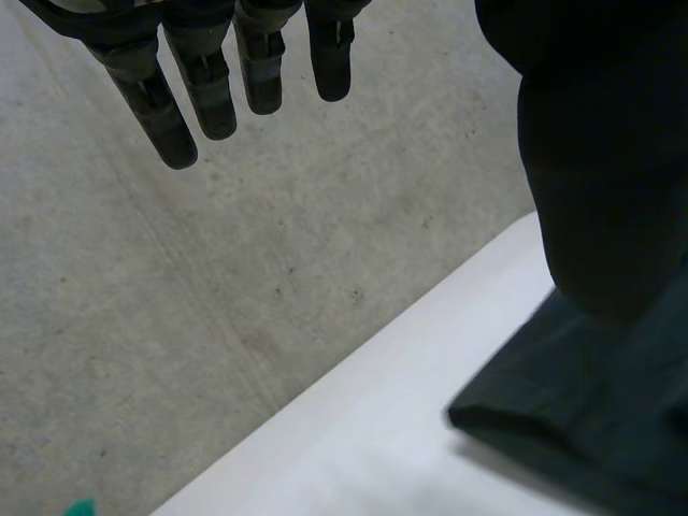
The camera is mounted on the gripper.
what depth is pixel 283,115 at 714 mm.
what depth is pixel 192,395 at 588 mm.
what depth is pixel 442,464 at 304 mm.
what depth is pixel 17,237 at 530 mm.
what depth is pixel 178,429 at 573 mm.
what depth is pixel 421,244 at 791 mm.
